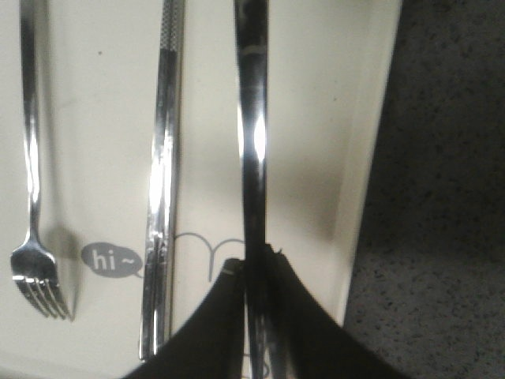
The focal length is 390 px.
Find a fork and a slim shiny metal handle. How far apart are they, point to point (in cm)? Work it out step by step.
Fork: pixel (32, 264), depth ~ 18.4 cm
Slim shiny metal handle: pixel (160, 234), depth ~ 18.6 cm
Offset in the image plane ~ 6.0 cm
Depth offset = 18.6 - 18.4 = 0.2 cm
Total distance = sqrt(offset in the image plane**2 + depth offset**2) = sqrt(6.0**2 + 0.2**2) = 6.0 cm
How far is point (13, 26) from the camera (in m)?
0.18
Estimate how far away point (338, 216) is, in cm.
17.0
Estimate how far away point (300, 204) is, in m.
0.17
